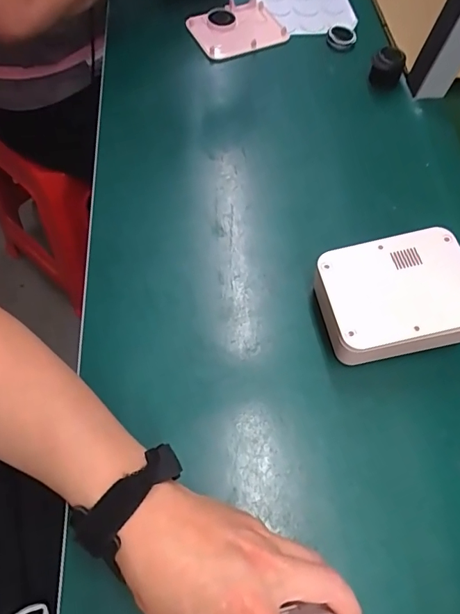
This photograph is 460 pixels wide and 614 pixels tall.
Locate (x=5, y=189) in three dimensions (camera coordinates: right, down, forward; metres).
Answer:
(-0.565, -0.296, 1.095)

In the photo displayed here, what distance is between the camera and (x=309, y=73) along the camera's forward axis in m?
0.582

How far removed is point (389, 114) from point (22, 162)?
623 millimetres

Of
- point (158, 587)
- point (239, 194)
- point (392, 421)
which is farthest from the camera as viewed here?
point (239, 194)

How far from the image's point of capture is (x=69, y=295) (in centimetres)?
118.4

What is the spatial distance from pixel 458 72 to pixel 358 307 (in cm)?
38.5

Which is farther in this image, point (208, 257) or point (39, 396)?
point (208, 257)

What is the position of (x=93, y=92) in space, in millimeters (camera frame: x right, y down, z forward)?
(-213, -335, 676)

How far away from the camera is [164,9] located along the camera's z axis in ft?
1.987

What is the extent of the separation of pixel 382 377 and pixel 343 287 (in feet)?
0.296

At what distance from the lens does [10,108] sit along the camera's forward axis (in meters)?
0.668

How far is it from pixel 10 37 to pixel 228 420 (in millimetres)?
543

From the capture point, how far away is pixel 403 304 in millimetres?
372

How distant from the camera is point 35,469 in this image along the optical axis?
0.932 feet

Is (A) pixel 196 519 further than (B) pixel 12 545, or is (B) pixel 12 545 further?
(B) pixel 12 545

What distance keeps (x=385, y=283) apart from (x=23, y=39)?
0.532 metres

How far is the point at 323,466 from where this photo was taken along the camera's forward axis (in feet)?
1.183

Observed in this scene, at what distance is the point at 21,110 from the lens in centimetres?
66.8

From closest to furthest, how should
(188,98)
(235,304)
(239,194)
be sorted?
(235,304) < (239,194) < (188,98)

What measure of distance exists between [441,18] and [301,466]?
1.682 feet

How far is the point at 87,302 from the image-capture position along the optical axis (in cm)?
41.3

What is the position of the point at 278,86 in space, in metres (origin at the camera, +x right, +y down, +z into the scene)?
(0.066, -0.298, 0.584)
